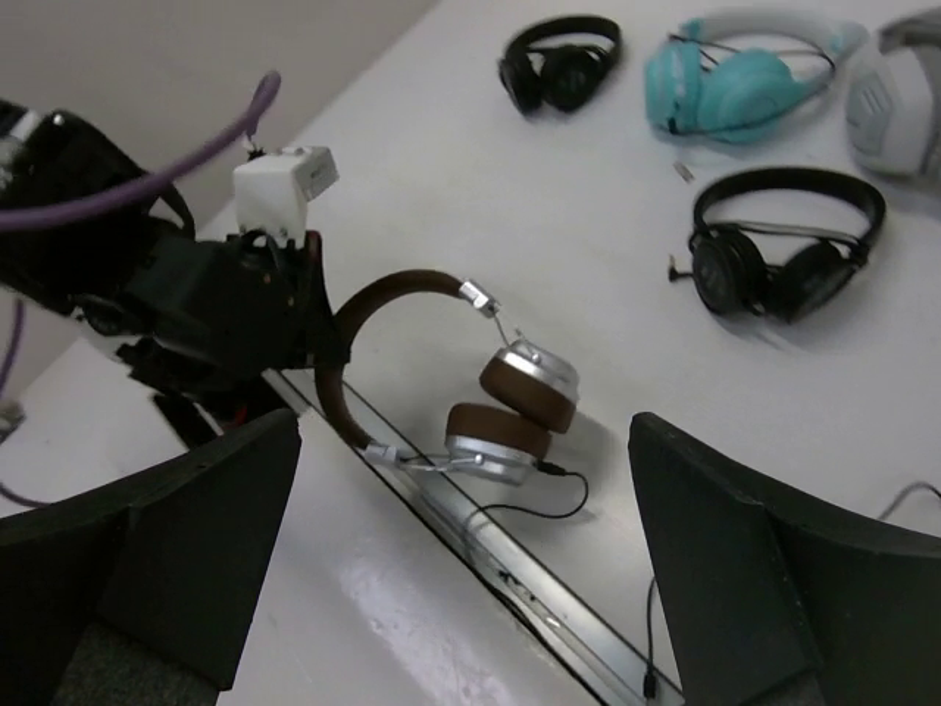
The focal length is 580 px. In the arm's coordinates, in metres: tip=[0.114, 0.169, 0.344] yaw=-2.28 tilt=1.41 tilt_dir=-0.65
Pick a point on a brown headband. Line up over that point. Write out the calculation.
Brown headband: at (406, 283)
Where the gripper would land: (633, 592)
Gap right in the picture ≈ -0.130 m
Gap up in the picture ≈ 0.213 m
Picture right, in the arm's axes = (cos(yaw), sin(yaw)) = (cos(-2.28), sin(-2.28)) = (-0.651, -0.759)
Picture up, in the arm's axes = (-sin(yaw), cos(yaw)) = (0.759, -0.651)
Move = gap right × picture right + gap up × picture up = -0.130 × (-0.651, -0.759) + 0.213 × (0.759, -0.651) = (0.246, -0.040) m
Target = tip + move = (0.114, 0.169) + (0.246, -0.040) = (0.360, 0.129) m
Distance to move = √(0.246² + (-0.040)²) = 0.249 m
Lined up before the move (within 0.02 m)? 0.249 ≥ 0.02, so no
